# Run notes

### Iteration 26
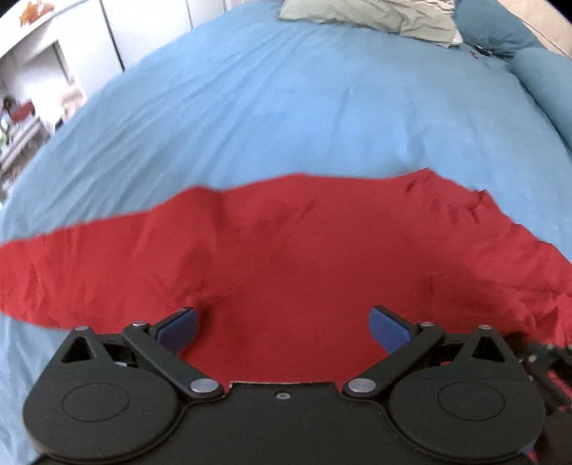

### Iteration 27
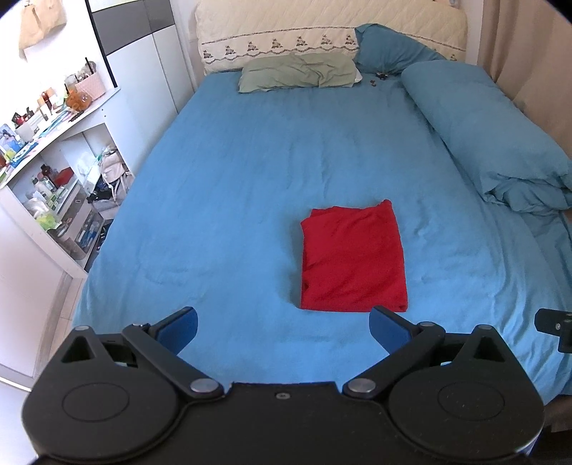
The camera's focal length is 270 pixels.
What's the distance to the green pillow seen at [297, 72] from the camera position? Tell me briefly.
Somewhere near 1.170 metres.
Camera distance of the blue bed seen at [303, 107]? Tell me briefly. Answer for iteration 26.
Roughly 0.352 metres from the viewpoint.
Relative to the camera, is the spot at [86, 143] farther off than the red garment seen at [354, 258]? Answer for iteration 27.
Yes.
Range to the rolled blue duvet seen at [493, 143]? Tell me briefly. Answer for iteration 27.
That's 0.577 metres.
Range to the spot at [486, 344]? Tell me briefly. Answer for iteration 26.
It's roughly 0.075 metres from the lens.
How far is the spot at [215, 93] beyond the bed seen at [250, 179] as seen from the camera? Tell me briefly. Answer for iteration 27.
0.443 metres farther.
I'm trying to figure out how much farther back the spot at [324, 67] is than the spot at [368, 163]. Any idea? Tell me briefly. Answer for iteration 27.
My estimate is 0.359 metres.
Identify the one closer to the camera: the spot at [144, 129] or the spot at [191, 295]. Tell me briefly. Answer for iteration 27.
The nearer one is the spot at [191, 295].
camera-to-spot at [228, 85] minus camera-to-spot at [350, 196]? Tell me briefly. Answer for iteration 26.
0.140 metres farther.
